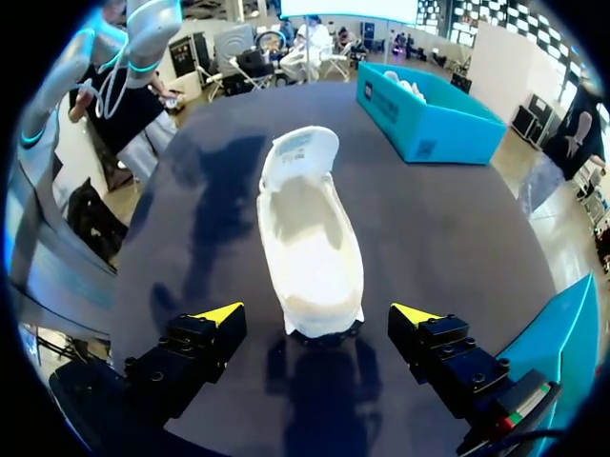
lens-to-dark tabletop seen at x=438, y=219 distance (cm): 30
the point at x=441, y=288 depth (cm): 24
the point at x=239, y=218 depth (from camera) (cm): 31
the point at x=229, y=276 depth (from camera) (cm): 26
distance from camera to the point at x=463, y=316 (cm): 22
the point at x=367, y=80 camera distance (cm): 43
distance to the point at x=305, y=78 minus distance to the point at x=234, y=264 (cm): 176
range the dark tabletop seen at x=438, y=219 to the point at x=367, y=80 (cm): 43
